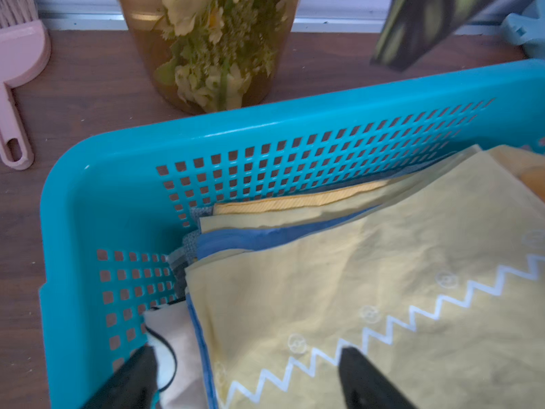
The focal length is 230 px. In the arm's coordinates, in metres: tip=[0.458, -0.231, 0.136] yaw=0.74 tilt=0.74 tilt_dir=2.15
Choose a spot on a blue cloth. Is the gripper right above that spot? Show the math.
Blue cloth: pixel (258, 237)
Spot straight below the gripper: (235, 317)
Error right in the picture ≈ 0.019 m
Error up in the picture ≈ 0.052 m
Picture right, in the arm's axes = (cos(yaw), sin(yaw)) = (cos(0.74), sin(0.74)) = (0.738, 0.674)
Picture up, in the arm's axes = (-sin(yaw), cos(yaw)) = (-0.674, 0.738)
Move = error right × picture right + error up × picture up = 0.019 × (0.738, 0.674) + 0.052 × (-0.674, 0.738) = (-0.021, 0.051) m
New position = tip + move = (0.458, -0.231) + (-0.021, 0.051) = (0.437, -0.180) m
Distance to move = √((-0.021)² + 0.051²) = 0.055 m
Lined up (within 0.02 m)? 0.055 ≥ 0.02, so no
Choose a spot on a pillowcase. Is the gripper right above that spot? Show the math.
Pillowcase: pixel (382, 283)
Spot straight below the gripper: (235, 317)
Error right in the picture ≈ 0.105 m
Error up in the picture ≈ 0.020 m
Picture right, in the arm's axes = (cos(yaw), sin(yaw)) = (cos(0.74), sin(0.74)) = (0.738, 0.674)
Picture up, in the arm's axes = (-sin(yaw), cos(yaw)) = (-0.674, 0.738)
Move = error right × picture right + error up × picture up = 0.105 × (0.738, 0.674) + 0.020 × (-0.674, 0.738) = (0.064, 0.086) m
New position = tip + move = (0.458, -0.231) + (0.064, 0.086) = (0.522, -0.145) m
Distance to move = √(0.064² + 0.086²) = 0.107 m
Lined up (within 0.02 m)? 0.107 ≥ 0.02, so no
